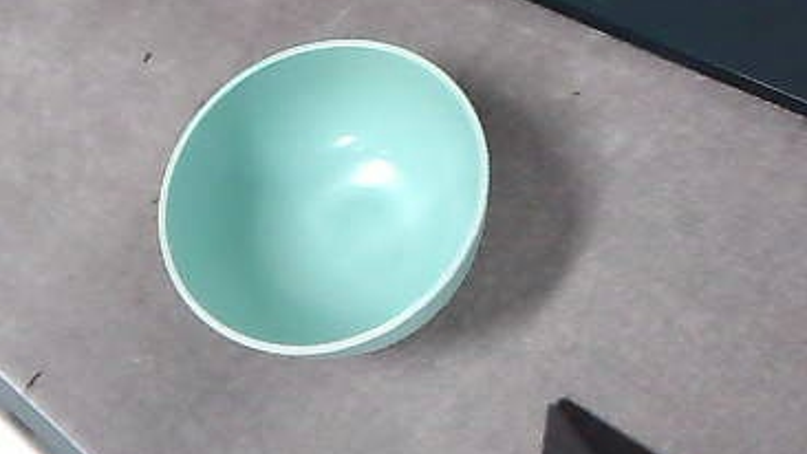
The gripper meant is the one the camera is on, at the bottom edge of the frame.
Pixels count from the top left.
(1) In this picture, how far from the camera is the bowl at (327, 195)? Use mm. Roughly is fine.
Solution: 401
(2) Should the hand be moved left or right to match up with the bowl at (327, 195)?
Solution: right
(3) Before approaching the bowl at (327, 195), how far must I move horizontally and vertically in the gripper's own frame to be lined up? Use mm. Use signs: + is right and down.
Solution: [26, 72]
